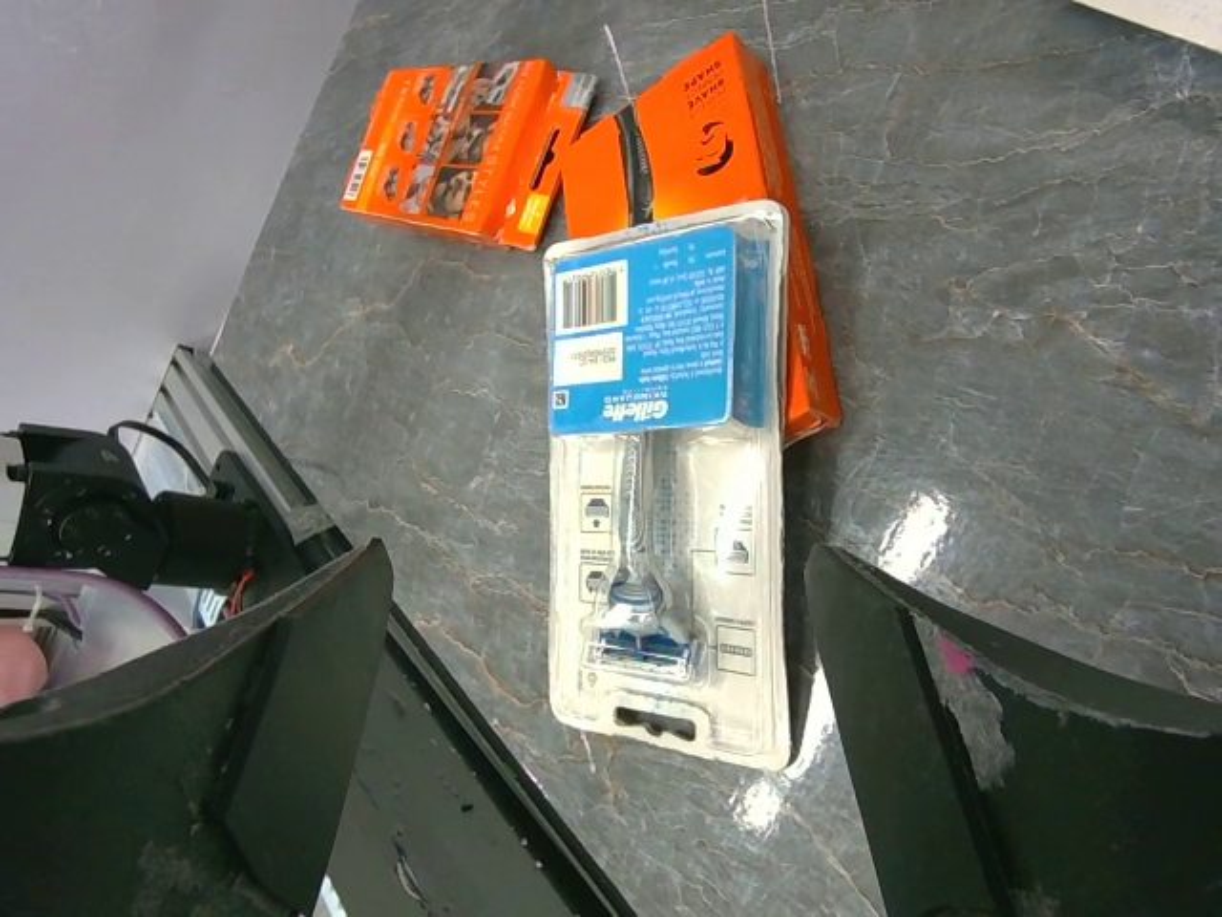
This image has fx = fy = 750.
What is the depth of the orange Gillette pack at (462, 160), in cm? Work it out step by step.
True size ≈ 10.3 cm
Edge pixels: (443, 233), (490, 63)
Apparent size = √((490 − 443)² + (233 − 63)²) = 176 px
Depth = focal length × true size ÷ apparent size = 750 × 10.3 ÷ 176 = 43.9 cm
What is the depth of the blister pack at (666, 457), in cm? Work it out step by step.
True size ≈ 19.6 cm
Edge pixels: (666, 222), (668, 746)
Apparent size = √((668 − 666)² + (746 − 222)²) = 524 px
Depth = focal length × true size ÷ apparent size = 750 × 19.6 ÷ 524 = 28.1 cm
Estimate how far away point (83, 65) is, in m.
0.592
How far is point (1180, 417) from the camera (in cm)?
20.3
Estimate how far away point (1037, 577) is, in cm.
21.7
